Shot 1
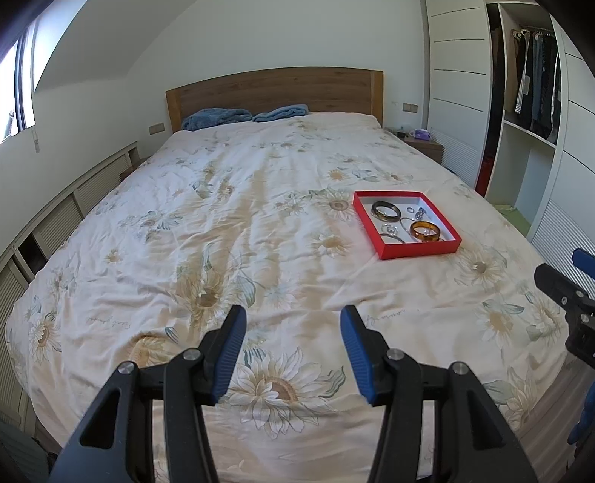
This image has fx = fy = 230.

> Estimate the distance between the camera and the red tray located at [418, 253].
From the lens, the red tray located at [418, 253] is about 421 mm away.
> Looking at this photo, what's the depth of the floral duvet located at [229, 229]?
The distance from the camera to the floral duvet located at [229, 229] comes out to 516 mm.
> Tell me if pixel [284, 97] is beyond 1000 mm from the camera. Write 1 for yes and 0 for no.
1
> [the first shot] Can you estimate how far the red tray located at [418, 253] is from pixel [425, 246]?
The estimated distance from the red tray located at [418, 253] to pixel [425, 246] is 20 mm.
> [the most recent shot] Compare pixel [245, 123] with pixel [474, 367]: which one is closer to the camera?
Of pixel [245, 123] and pixel [474, 367], the one in front from the camera's view is pixel [474, 367].
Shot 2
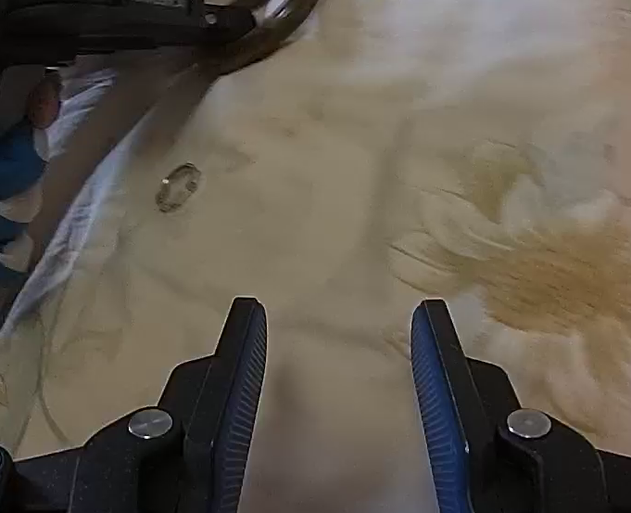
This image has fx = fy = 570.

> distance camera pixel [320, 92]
From where the picture was taken, pixel [320, 92] is about 211 mm away.
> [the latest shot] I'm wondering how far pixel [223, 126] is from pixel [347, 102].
The straight-line distance between pixel [347, 102] and pixel [223, 126] is 53 mm.
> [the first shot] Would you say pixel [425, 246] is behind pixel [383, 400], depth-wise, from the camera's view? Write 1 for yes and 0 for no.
1
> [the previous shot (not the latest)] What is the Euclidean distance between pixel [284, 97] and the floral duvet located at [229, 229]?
Straight-line distance, pixel [284, 97] to the floral duvet located at [229, 229]: 1620 mm.
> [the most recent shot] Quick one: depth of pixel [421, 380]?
From the lens, pixel [421, 380] is about 114 mm away.
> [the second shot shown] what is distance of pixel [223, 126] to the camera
Pixel [223, 126] is at a depth of 223 mm.
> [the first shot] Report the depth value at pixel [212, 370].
Relative to the camera, pixel [212, 370] sits at a depth of 70 mm.
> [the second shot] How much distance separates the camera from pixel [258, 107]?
The camera sees pixel [258, 107] at a depth of 221 mm.
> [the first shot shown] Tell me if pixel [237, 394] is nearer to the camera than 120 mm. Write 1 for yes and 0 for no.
0
